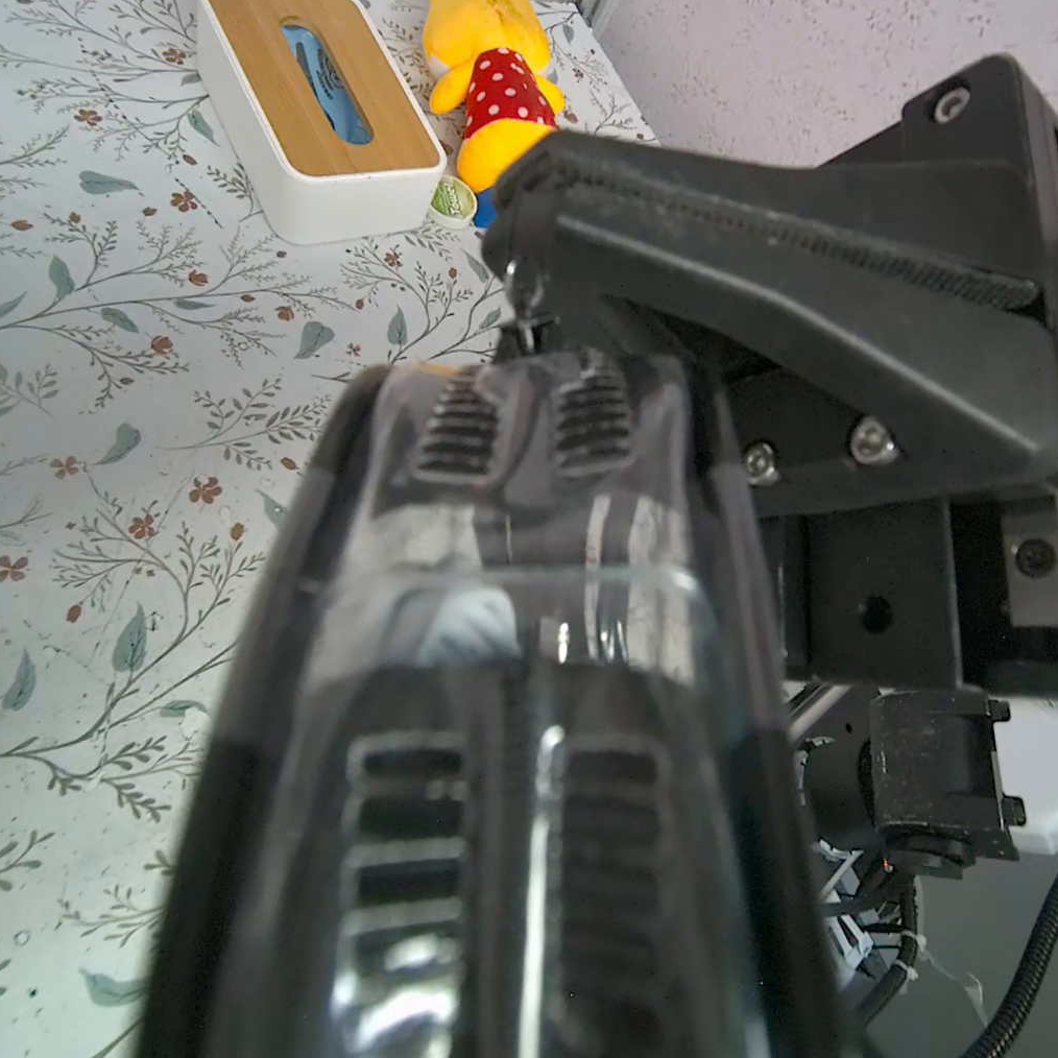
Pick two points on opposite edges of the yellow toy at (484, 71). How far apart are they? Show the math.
Real size ~ 11.1 cm
Edge pixels: (435, 86), (550, 53)
Apparent size = sqrt((550 - 435)**2 + (86 - 53)**2) = 120 px
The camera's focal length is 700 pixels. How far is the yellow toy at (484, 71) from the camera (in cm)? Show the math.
Depth = focal length * real size / apparent size = 700 * 11.1 / 120 = 64.8 cm
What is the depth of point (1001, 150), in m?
0.107
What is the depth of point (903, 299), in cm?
8.3
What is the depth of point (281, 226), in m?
0.482
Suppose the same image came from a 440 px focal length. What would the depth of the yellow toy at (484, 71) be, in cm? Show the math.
Depth = focal length * real size / apparent size = 440 * 11.1 / 120 = 40.7 cm
